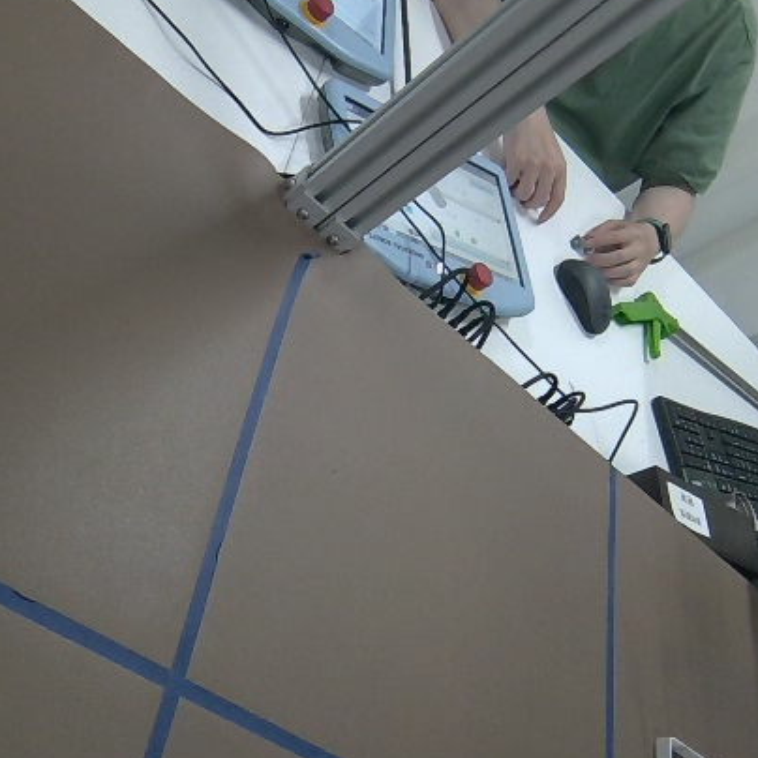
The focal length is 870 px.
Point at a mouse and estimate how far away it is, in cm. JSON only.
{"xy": [584, 286], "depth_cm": 114.0}
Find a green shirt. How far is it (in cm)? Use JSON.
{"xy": [653, 113], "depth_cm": 138.1}
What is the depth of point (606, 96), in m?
1.379
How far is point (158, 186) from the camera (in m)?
0.591
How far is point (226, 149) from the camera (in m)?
0.649
